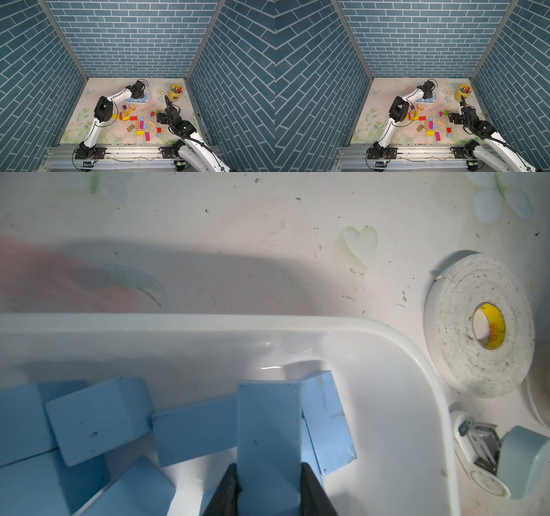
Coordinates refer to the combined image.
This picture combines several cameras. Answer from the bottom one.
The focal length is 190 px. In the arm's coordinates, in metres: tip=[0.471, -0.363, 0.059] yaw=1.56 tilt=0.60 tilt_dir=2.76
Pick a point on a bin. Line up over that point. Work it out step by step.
Bin: pixel (422, 368)
Spot straight below the gripper: (269, 465)
Error right in the image: about 0.071 m
Error up in the image: about 0.044 m
Image right, in the arm's axes = (cos(yaw), sin(yaw)) = (cos(1.56), sin(1.56)) = (0.011, 1.000)
Image up, in the arm's axes = (-sin(yaw), cos(yaw)) = (-1.000, 0.011)
Move = error right * image right + error up * image up = 0.071 * (0.011, 1.000) + 0.044 * (-1.000, 0.011) = (-0.043, 0.071) m
New position = tip + move = (0.471, -0.363) + (-0.043, 0.071) = (0.428, -0.292) m
Distance to move = sqrt((-0.043)^2 + 0.071^2) = 0.083 m
Lined up to begin with (within 0.02 m)? 0.083 >= 0.02, so no
